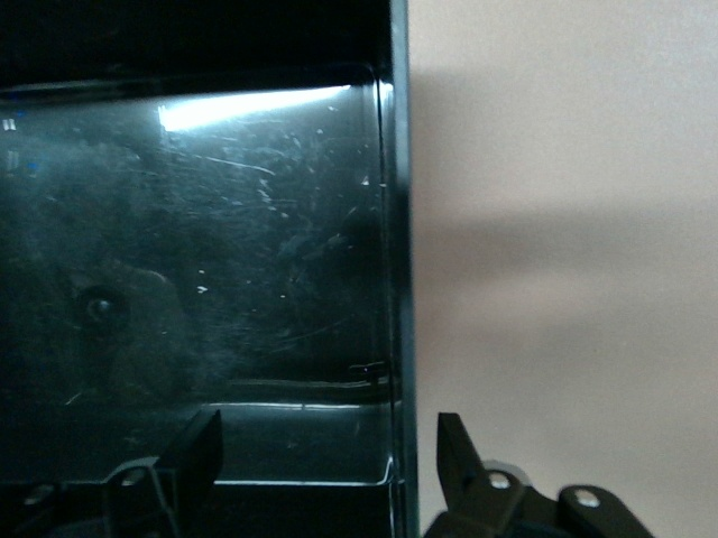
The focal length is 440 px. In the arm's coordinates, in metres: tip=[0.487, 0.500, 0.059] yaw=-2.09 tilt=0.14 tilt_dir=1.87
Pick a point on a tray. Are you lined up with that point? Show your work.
Tray: pixel (202, 224)
Spot straight below the gripper: (350, 361)
Offset right in the image ≈ -0.072 m
Offset up in the image ≈ 0.071 m
Image right, in the arm's axes = (cos(yaw), sin(yaw)) = (cos(-2.09), sin(-2.09)) = (-0.496, -0.868)
Image up, in the arm's axes = (-sin(yaw), cos(yaw)) = (0.868, -0.496)
Move = offset right * image right + offset up * image up = -0.072 * (-0.496, -0.868) + 0.071 * (0.868, -0.496) = (0.097, 0.027) m
New position = tip + move = (0.487, 0.500) + (0.097, 0.027) = (0.584, 0.527) m
Length of the move = sqrt(0.097^2 + 0.027^2) = 0.101 m
Lined up (within 0.02 m)? 0.101 >= 0.02, so no
